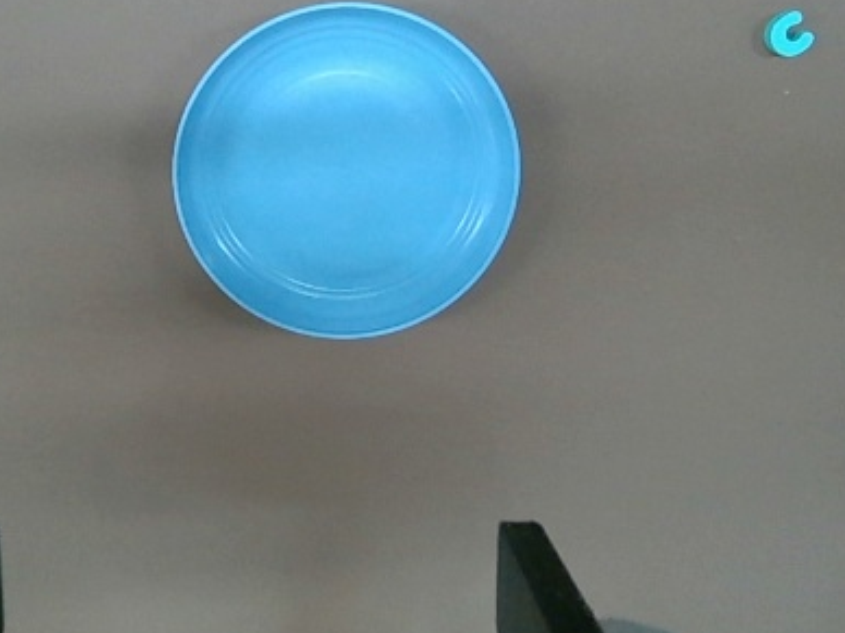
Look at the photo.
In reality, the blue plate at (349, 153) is 7.7 inches wide.
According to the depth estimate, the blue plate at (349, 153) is 19.5 inches from the camera.
